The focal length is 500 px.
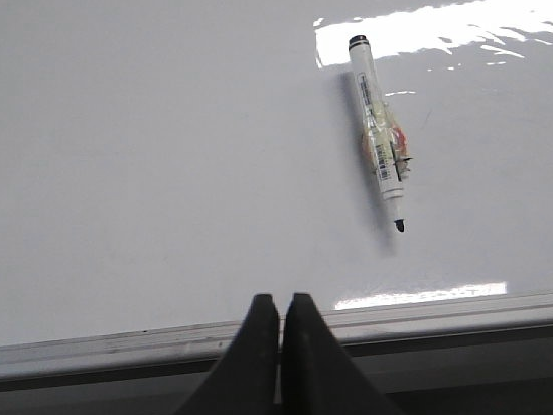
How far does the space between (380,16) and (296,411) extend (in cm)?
34.2

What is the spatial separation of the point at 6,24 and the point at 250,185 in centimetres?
22.5

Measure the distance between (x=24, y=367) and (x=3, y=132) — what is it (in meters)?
0.161

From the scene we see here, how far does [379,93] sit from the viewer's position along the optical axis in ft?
1.079

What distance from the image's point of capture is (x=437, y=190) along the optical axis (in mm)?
335

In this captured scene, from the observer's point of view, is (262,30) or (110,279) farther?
(262,30)

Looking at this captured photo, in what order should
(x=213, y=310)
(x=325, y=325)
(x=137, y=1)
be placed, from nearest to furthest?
(x=325, y=325) < (x=213, y=310) < (x=137, y=1)

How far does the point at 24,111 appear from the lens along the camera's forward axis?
0.358m

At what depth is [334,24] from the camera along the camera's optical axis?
1.208 feet

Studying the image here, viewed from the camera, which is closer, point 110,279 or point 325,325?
point 325,325

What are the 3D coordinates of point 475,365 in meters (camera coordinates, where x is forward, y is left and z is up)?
(0.336, -0.132, -0.104)

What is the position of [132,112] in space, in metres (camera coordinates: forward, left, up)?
(0.356, 0.103, 0.068)

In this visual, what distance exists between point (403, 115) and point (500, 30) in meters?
0.100

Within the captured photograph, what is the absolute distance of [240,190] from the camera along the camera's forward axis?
339 mm

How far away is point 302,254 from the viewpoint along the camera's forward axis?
0.328 m

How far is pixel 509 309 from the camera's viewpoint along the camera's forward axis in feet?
1.030

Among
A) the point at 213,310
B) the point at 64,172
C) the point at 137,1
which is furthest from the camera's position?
the point at 137,1

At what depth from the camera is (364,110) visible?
328mm

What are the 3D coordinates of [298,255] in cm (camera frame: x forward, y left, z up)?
(32.8, -1.5, -3.1)

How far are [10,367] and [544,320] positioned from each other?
0.329m

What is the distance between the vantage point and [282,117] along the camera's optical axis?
1.154 feet

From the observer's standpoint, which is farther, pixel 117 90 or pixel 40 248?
pixel 117 90

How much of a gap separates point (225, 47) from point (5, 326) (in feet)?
0.786
